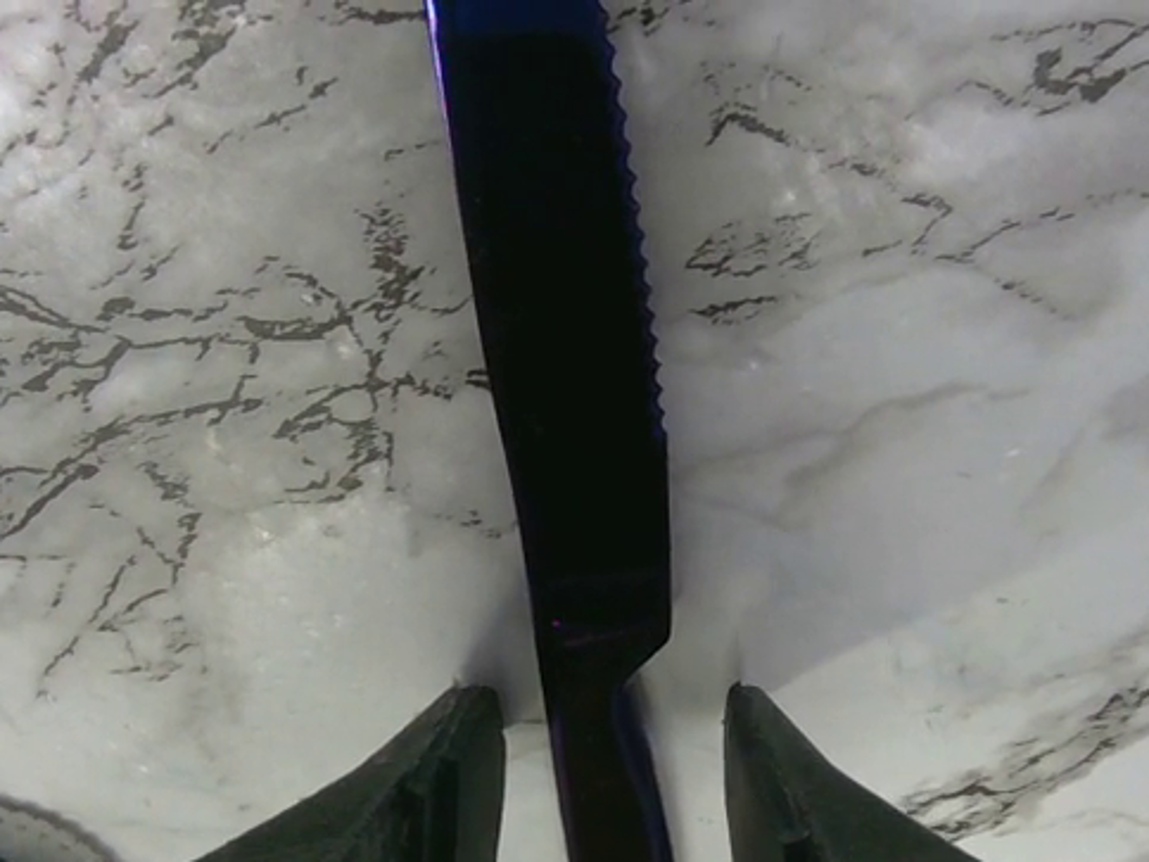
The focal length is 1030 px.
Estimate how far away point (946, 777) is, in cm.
16.9
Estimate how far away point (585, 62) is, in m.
0.099
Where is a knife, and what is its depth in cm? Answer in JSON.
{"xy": [518, 48], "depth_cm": 9.8}
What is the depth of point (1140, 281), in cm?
11.9
